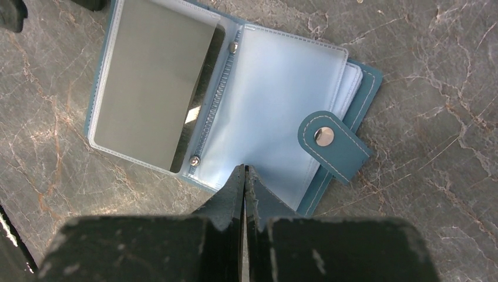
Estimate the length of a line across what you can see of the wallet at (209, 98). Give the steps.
Actual size ≈ 14.9 cm
Edge pixels: (99, 64), (368, 148)
Size in the image = √((368 − 99)² + (148 − 64)²) = 282 px
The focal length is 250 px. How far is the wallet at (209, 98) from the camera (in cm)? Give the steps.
Depth = focal length × actual size / size in the image = 250 × 14.9 / 282 = 13.2 cm
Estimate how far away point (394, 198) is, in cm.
14.4
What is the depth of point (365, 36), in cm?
13.0
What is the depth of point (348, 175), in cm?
12.9
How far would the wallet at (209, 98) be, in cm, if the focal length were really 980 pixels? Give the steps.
Depth = focal length × actual size / size in the image = 980 × 14.9 / 282 = 51.8 cm
